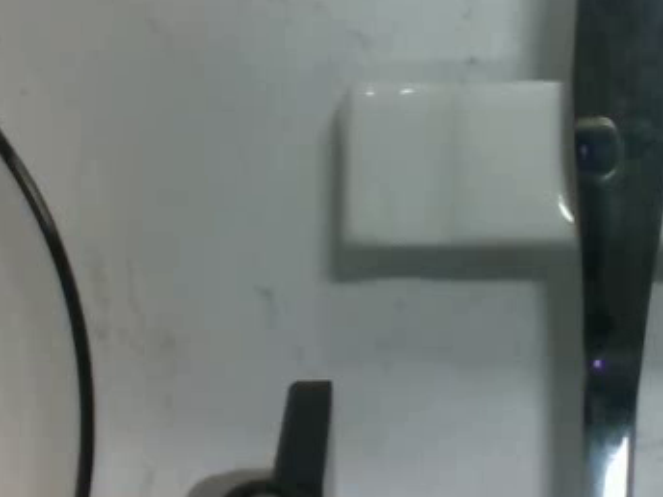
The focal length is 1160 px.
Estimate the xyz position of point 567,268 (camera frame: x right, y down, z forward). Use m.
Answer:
(0.045, 0.004, 0.219)

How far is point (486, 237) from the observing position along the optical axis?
20.7 centimetres

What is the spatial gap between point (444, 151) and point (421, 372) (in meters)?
0.043

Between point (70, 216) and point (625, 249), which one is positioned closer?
point (625, 249)

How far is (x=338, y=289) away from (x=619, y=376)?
5.4 centimetres

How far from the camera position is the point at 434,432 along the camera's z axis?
0.720 feet

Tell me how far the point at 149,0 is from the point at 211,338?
0.217 ft

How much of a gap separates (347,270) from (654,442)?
0.215 ft

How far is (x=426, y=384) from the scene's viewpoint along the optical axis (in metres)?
0.220

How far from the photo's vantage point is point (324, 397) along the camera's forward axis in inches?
6.67

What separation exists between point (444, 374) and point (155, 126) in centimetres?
7.3

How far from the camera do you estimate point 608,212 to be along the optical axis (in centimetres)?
20.2

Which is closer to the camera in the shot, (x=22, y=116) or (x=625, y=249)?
(x=625, y=249)

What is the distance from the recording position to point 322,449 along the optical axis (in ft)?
0.501

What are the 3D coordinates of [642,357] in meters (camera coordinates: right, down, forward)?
(0.055, 0.019, 0.205)

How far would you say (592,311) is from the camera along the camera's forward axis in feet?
0.673

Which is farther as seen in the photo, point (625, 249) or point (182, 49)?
point (182, 49)

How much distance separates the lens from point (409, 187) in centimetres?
20.7

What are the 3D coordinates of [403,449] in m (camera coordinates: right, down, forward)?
(0.014, 0.038, 0.220)

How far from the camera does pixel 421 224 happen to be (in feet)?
0.680
